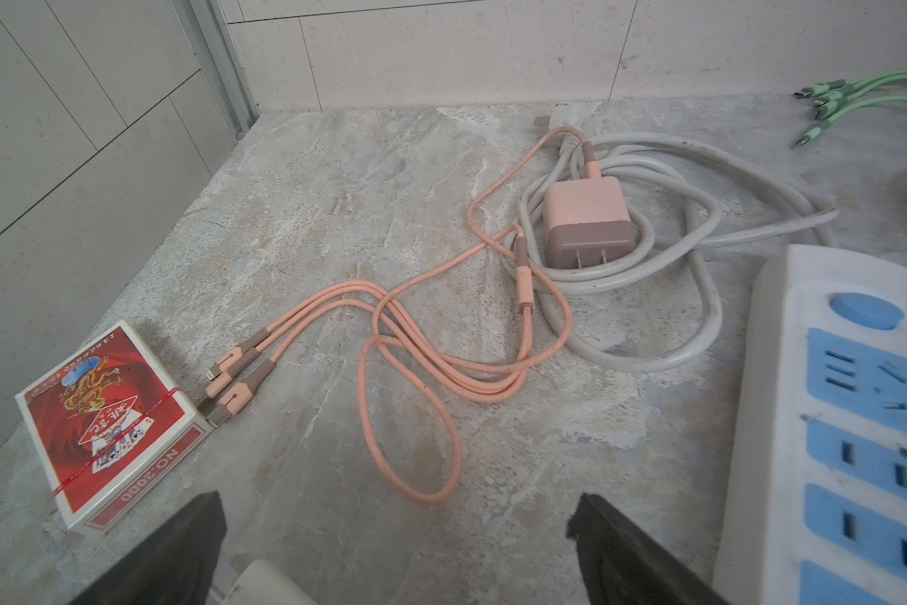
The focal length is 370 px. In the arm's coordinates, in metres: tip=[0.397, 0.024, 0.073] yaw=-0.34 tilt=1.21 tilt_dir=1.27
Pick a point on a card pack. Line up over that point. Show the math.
Card pack: at (113, 435)
Going straight down, the gripper lands at: (418, 554)
Gap right in the picture ≈ -0.138 m
Gap up in the picture ≈ 0.045 m
Picture right, in the arm's axes = (cos(yaw), sin(yaw)) = (cos(-0.34), sin(-0.34)) = (0.943, -0.333)
Picture up, in the arm's axes = (-sin(yaw), cos(yaw)) = (0.333, 0.943)
Move = gap right · picture right + gap up · picture up = -0.138 · (0.943, -0.333) + 0.045 · (0.333, 0.943) = (-0.115, 0.088) m
Goal = tip + move = (0.397, 0.024) + (-0.115, 0.088) = (0.282, 0.112) m
Length of the move = √((-0.115)² + 0.088²) = 0.145 m
Already lined up (within 0.02 m)? 0.145 ≥ 0.02, so no
